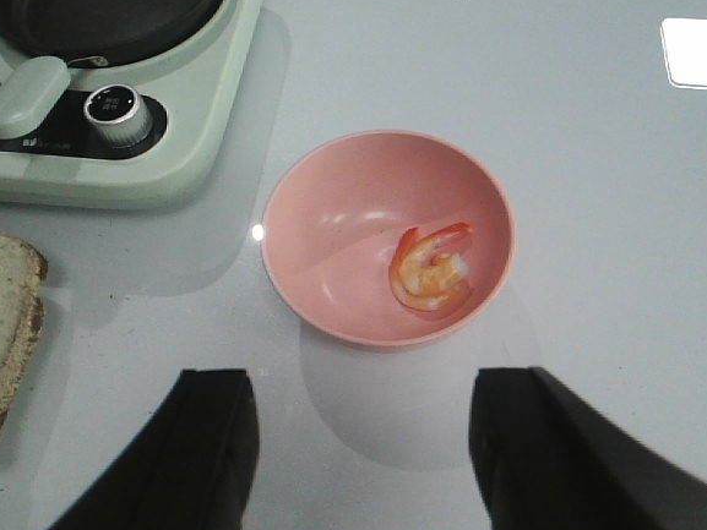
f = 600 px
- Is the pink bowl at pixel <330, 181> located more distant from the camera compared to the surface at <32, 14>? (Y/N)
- N
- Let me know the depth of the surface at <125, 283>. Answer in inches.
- around 14.9 in
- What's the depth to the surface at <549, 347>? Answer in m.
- around 0.345 m
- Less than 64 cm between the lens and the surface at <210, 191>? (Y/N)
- Y
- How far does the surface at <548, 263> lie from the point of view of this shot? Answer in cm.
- around 37.1 cm
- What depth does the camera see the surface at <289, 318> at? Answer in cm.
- around 36.1 cm
